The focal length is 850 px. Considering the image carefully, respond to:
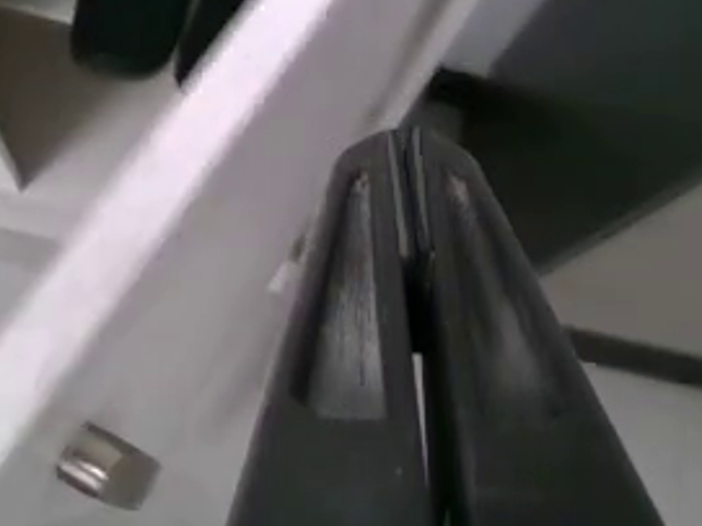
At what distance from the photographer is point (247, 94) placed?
15.6cm

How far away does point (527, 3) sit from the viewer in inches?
35.01

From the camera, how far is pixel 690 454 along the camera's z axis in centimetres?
109.0

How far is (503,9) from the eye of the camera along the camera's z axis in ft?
2.997

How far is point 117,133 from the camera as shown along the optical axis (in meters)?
0.854

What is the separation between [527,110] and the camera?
0.849m

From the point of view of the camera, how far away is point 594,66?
2.291 ft

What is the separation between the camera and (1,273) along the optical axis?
0.955 meters

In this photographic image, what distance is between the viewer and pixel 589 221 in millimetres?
655
